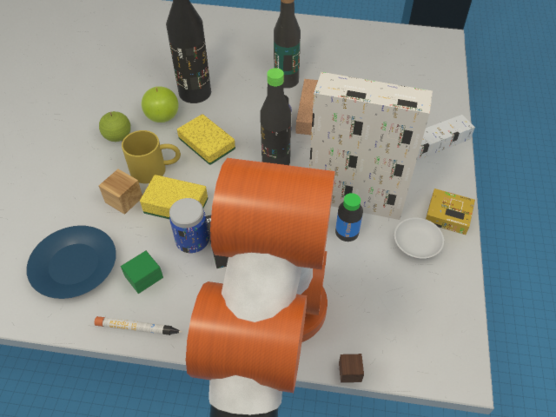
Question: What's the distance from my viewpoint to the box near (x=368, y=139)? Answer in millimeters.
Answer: 949 millimeters

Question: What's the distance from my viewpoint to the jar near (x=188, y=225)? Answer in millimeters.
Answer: 978 millimeters

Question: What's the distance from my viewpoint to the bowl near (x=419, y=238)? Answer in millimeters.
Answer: 1061 millimeters

